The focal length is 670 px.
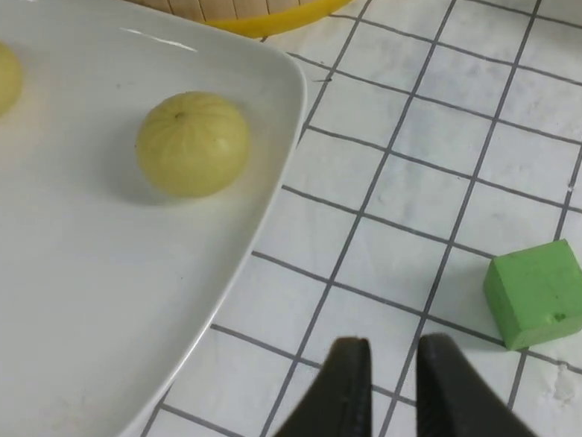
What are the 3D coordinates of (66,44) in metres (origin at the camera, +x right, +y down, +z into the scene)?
(-0.126, -0.099, 0.401)

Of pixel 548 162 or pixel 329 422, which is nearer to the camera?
pixel 329 422

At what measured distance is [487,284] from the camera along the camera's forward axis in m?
0.305

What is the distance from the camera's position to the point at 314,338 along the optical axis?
0.314m

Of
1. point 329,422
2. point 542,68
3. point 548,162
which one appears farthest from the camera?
point 542,68

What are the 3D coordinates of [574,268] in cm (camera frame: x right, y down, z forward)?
(12.0, 2.1, 27.8)

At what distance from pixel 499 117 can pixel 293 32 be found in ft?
0.433

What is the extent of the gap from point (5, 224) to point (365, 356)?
0.949 feet

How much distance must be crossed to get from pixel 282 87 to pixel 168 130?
2.78 inches

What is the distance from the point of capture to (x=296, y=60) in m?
0.389

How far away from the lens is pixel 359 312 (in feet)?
1.041

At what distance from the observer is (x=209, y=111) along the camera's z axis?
326 mm

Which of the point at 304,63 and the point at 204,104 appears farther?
the point at 304,63

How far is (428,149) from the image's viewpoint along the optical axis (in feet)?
1.164

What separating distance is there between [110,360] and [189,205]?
0.271 ft

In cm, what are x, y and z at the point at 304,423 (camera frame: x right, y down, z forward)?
(0.2, 2.6, 8.7)

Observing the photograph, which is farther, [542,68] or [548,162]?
[542,68]

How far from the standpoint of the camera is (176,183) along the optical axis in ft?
1.068

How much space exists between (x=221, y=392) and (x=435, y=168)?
0.506 feet

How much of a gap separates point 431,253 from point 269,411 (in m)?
0.106

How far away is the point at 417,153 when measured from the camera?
35.5cm

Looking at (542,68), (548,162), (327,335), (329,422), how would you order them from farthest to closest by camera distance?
(542,68) → (548,162) → (327,335) → (329,422)

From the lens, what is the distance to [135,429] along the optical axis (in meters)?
0.281
